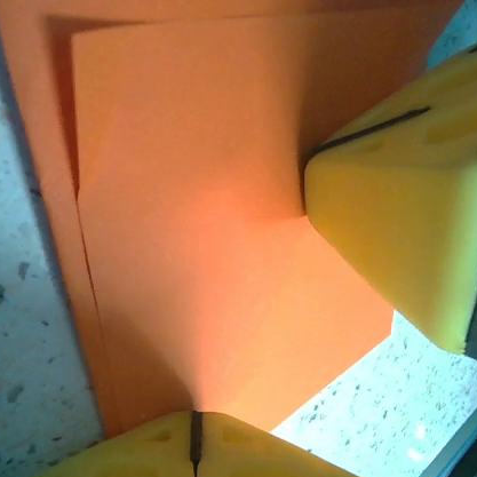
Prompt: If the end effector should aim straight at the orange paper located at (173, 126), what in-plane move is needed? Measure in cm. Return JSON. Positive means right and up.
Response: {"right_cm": 0, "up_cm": 6}

